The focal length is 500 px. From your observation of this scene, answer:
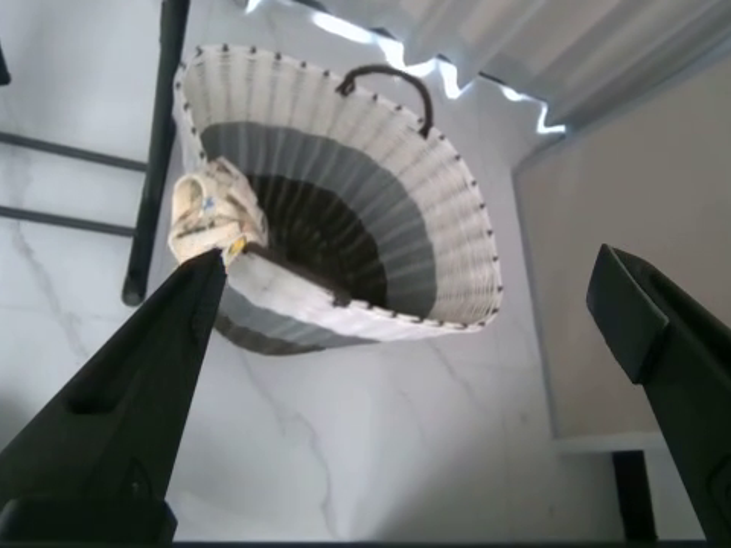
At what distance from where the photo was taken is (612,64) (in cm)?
138.9

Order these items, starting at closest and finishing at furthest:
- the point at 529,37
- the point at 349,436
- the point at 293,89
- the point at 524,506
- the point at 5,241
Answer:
the point at 293,89
the point at 5,241
the point at 349,436
the point at 524,506
the point at 529,37

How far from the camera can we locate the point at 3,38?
0.944 meters

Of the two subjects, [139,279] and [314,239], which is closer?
[139,279]

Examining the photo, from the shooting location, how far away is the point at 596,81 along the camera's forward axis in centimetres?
144.8

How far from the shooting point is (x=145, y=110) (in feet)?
3.373

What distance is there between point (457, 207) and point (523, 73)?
96.0 centimetres

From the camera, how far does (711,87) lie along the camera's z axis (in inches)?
40.71

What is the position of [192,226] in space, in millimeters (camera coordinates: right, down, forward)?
(-169, -47, 486)

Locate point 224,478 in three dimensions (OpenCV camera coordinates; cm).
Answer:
(-25.2, 36.7, 88.3)

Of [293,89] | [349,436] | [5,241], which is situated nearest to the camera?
[293,89]

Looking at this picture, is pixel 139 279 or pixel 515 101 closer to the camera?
pixel 139 279

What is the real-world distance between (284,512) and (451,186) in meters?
0.656

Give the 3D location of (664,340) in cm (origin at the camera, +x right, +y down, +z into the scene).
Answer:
(9.8, 2.2, 15.9)

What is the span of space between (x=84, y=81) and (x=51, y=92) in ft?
0.219

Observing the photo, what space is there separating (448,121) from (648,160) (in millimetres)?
538

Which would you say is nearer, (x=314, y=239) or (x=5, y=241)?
(x=5, y=241)

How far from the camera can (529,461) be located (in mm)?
1166

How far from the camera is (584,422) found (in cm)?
115.9

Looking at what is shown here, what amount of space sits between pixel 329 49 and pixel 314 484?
105.9 cm

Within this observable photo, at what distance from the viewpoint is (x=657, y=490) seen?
46.09 inches

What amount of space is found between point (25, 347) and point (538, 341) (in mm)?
1130

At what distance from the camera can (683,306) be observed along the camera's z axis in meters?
0.158
